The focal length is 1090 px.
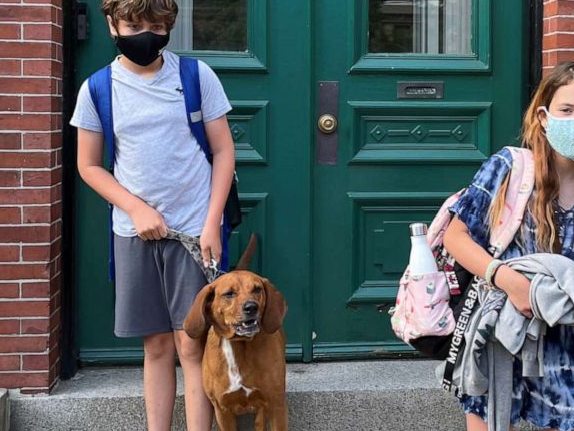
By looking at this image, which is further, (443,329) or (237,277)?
(237,277)

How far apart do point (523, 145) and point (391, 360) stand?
94.0 inches

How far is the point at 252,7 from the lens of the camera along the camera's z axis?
18.3ft

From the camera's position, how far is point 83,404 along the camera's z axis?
516cm

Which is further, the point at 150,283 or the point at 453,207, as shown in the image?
the point at 150,283

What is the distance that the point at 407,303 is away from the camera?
11.0 ft

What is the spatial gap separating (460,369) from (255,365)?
4.43 feet

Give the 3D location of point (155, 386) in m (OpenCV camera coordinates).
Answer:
(-0.56, 0.73, 4.69)

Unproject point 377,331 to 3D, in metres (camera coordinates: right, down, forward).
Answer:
(0.47, 0.61, 5.69)

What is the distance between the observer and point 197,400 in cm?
460

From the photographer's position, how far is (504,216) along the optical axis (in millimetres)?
3346

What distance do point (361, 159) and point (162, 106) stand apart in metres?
1.39

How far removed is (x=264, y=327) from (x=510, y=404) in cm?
134

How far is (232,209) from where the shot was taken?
475 centimetres

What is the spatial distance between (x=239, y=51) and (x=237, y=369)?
74.0 inches

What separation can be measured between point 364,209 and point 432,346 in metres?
2.34

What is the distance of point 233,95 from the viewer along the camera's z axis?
5.60m

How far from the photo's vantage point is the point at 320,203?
5644 mm

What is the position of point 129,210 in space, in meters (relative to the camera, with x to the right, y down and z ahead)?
(-0.64, -0.02, 4.48)

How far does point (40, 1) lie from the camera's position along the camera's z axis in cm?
514

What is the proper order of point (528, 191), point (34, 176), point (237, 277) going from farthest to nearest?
point (34, 176), point (237, 277), point (528, 191)

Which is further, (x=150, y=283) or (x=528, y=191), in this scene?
(x=150, y=283)

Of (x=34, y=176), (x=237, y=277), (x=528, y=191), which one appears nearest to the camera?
(x=528, y=191)
